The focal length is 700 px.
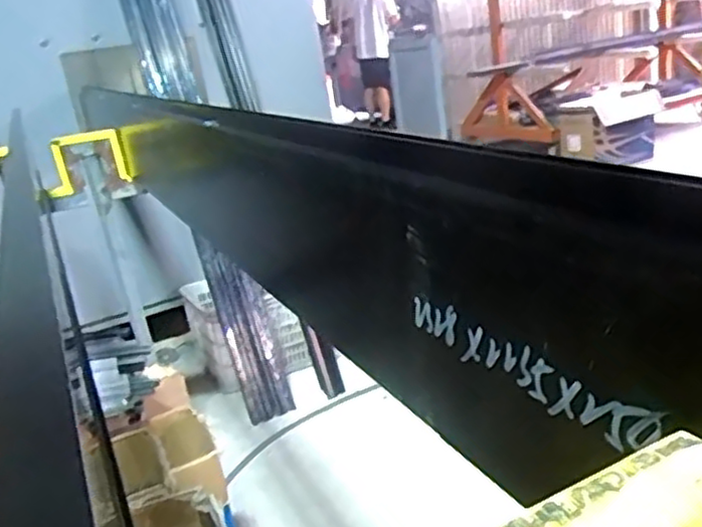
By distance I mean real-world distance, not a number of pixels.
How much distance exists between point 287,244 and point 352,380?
0.549 meters

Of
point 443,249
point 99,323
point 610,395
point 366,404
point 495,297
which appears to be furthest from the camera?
point 99,323

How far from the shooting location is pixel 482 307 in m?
0.321

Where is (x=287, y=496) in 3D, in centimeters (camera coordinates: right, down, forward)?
(-15.9, 58.1, 174.3)

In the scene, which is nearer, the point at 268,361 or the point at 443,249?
the point at 443,249

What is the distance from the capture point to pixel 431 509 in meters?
1.519

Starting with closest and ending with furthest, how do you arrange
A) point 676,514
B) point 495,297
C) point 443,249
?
point 676,514 → point 495,297 → point 443,249

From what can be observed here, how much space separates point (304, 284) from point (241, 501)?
1.887 feet

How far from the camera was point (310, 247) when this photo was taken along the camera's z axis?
1.879 meters

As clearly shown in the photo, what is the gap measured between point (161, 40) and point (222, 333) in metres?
0.936

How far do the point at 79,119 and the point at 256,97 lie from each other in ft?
2.351

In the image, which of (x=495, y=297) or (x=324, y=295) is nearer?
(x=495, y=297)

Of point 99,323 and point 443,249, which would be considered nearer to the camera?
point 443,249

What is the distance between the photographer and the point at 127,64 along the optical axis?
90.91 inches

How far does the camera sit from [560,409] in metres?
0.284

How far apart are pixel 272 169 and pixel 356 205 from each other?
28.0 centimetres

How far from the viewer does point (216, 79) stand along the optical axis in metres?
2.491

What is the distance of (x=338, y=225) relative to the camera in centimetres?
191.3

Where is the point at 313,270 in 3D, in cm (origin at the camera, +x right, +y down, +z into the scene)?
(-10.0, 1.8, 188.7)

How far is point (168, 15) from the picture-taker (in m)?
2.287

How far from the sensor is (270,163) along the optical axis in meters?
1.744

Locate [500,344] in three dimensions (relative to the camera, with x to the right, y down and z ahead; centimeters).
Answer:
(6.8, 3.7, 31.6)
